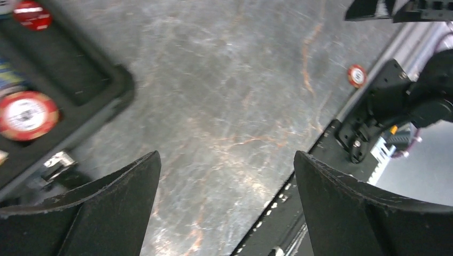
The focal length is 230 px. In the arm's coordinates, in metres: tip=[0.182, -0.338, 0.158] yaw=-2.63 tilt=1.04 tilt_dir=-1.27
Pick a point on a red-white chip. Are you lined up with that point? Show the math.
Red-white chip: at (29, 109)
Going straight down, the gripper lands at: (189, 157)
Error right in the image ≈ -0.143 m
Error up in the image ≈ 0.041 m
Image right, in the arm's axes = (cos(yaw), sin(yaw)) = (cos(-2.63), sin(-2.63)) = (-0.872, -0.490)
Image up, in the arm's axes = (-sin(yaw), cos(yaw)) = (0.490, -0.872)
Move = error right * image right + error up * image up = -0.143 * (-0.872, -0.490) + 0.041 * (0.490, -0.872) = (0.145, 0.034) m
Goal = tip + move = (0.182, -0.338) + (0.145, 0.034) = (0.327, -0.304) m
Length of the move = sqrt(0.145^2 + 0.034^2) = 0.149 m
Lined up (within 0.02 m)? 0.149 >= 0.02, so no
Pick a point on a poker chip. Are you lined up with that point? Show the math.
Poker chip: at (30, 14)
Going straight down, the gripper lands at: (189, 157)
Error right in the image ≈ -0.152 m
Error up in the image ≈ 0.128 m
Image right, in the arm's axes = (cos(yaw), sin(yaw)) = (cos(-2.63), sin(-2.63)) = (-0.872, -0.490)
Image up, in the arm's axes = (-sin(yaw), cos(yaw)) = (0.490, -0.872)
Move = error right * image right + error up * image up = -0.152 * (-0.872, -0.490) + 0.128 * (0.490, -0.872) = (0.195, -0.037) m
Goal = tip + move = (0.182, -0.338) + (0.195, -0.037) = (0.377, -0.375) m
Length of the move = sqrt(0.195^2 + (-0.037)^2) = 0.198 m
Lined up (within 0.02 m)? 0.198 >= 0.02, so no
